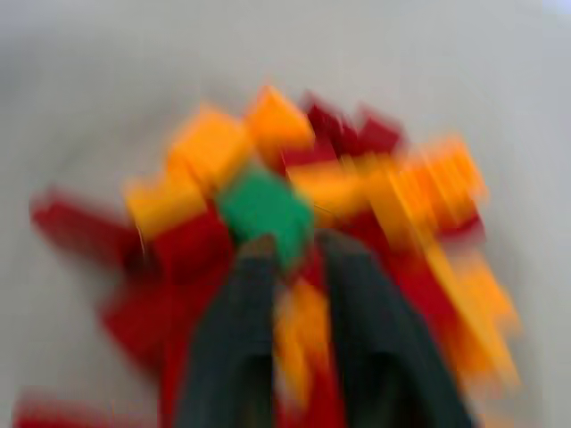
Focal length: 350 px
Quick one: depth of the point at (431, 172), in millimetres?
Its depth is about 165 mm.
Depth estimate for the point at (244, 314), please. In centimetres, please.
I'd say 6.3 cm.
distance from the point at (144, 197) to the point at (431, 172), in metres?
My estimate is 0.130 m.
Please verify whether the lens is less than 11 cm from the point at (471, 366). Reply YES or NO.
NO
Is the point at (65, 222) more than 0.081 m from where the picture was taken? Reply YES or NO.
YES
